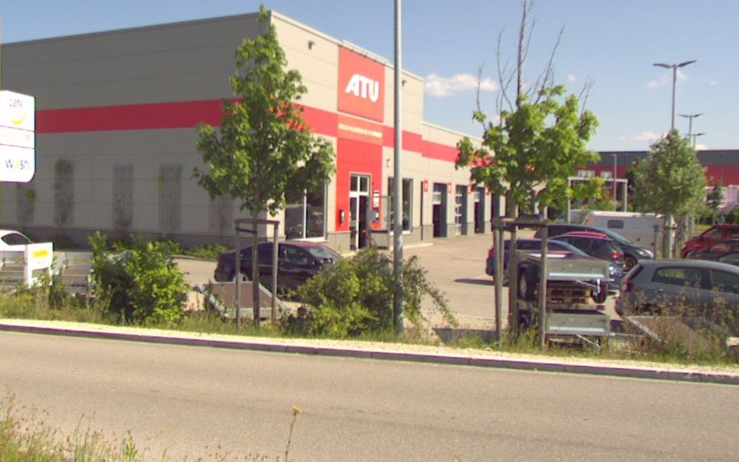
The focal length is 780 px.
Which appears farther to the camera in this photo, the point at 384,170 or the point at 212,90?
the point at 384,170

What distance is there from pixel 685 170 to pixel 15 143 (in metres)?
22.6

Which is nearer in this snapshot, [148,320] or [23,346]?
[23,346]

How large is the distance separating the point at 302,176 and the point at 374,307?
249 centimetres

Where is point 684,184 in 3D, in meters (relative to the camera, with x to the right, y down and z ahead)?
(10.74, -1.59, 28.94)

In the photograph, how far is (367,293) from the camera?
11456mm

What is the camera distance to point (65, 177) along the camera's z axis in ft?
105

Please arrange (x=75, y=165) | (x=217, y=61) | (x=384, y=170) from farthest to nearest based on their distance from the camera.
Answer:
(x=384, y=170) > (x=75, y=165) > (x=217, y=61)

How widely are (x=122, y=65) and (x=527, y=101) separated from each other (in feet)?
78.3

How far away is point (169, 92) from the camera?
98.2ft

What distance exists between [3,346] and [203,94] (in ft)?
69.3

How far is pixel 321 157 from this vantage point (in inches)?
502

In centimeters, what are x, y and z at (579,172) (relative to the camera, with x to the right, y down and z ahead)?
(282, -78, 1119)

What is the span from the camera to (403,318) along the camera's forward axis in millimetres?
12833

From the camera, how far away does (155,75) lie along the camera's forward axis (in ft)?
99.2

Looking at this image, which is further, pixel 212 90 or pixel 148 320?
pixel 212 90

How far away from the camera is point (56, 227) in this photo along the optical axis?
32366 millimetres

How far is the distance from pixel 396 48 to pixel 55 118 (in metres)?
24.1

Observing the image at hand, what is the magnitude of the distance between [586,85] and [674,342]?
12.2 ft

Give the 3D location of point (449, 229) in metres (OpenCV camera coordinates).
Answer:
(5.15, -0.15, 53.35)

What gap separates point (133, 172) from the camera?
30.7 m

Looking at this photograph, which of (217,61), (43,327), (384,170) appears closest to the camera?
(43,327)

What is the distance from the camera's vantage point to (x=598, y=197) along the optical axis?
36.9 ft
